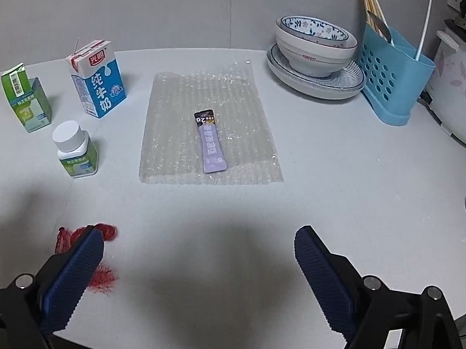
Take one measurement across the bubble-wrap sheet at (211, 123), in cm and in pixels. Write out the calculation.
Physical span ≈ 17.5 cm
Edges: (145, 123), (267, 123)
Apparent span = 267 − 145 = 122 px
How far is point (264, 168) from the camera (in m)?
0.303
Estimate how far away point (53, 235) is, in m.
0.253
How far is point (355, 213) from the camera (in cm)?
25.7
